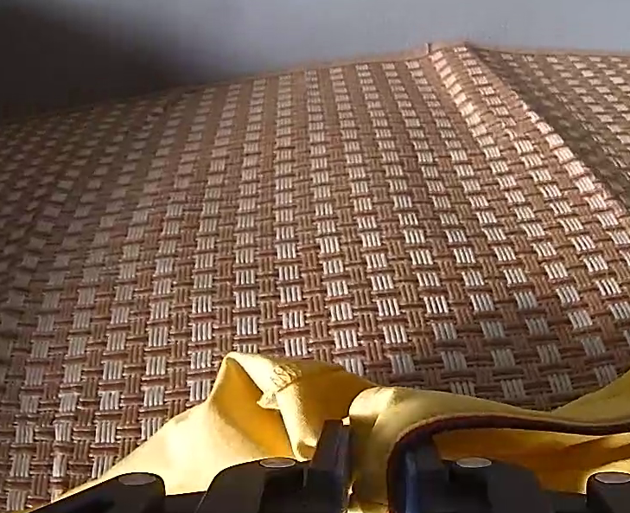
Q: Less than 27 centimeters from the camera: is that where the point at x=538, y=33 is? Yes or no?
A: No.
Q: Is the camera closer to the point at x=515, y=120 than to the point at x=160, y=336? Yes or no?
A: No.
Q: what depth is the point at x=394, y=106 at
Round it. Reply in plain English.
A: It's 39 centimeters away.
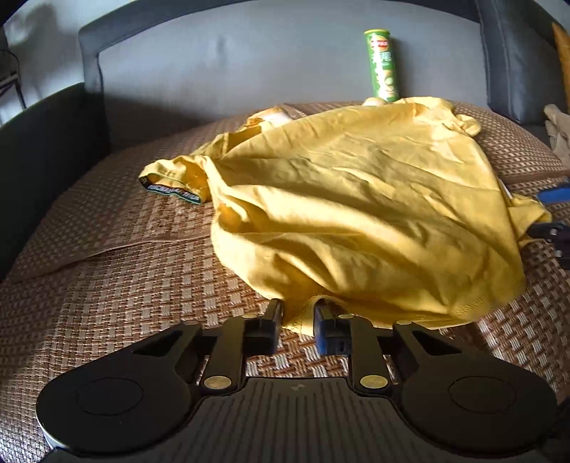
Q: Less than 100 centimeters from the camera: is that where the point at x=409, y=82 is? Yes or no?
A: Yes.
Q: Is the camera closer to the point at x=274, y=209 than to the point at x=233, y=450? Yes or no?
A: No.
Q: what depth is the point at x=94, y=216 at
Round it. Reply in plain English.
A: It's 32 centimeters away.
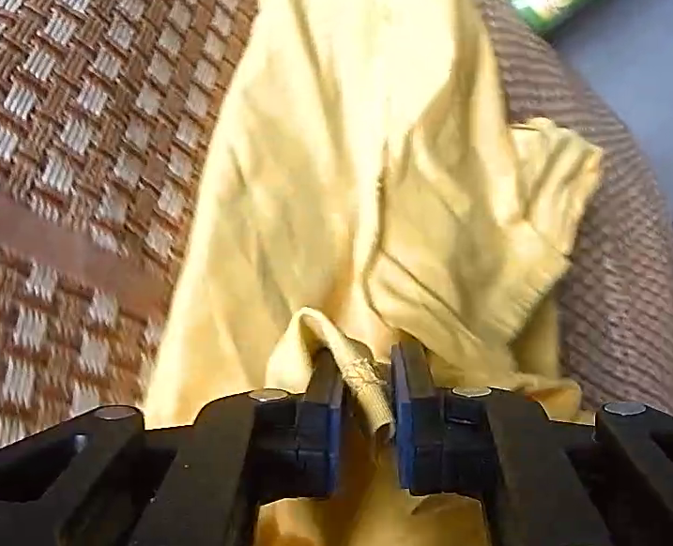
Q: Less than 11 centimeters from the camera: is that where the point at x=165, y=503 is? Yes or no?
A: Yes.
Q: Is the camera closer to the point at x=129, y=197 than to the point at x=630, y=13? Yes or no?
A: Yes.
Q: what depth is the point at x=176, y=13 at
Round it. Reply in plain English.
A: It's 21 centimeters away.
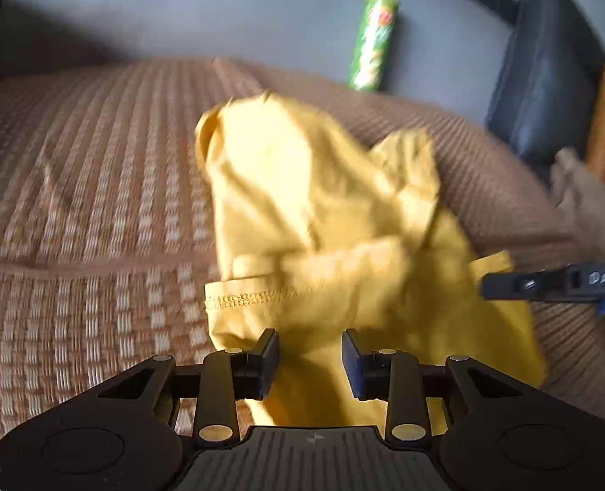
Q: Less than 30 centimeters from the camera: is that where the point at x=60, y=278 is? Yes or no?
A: Yes.
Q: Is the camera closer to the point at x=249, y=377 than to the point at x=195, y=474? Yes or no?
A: No.
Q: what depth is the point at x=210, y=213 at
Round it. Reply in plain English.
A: It's 23 centimeters away.
